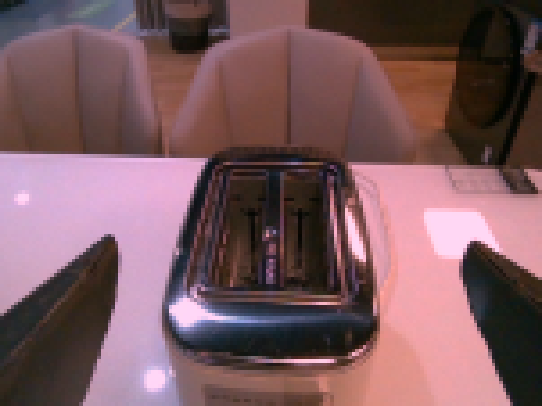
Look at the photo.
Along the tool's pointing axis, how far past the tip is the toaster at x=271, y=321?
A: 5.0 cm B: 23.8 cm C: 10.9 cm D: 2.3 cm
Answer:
C
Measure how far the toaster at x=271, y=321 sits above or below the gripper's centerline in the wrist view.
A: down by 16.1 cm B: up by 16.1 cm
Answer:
A
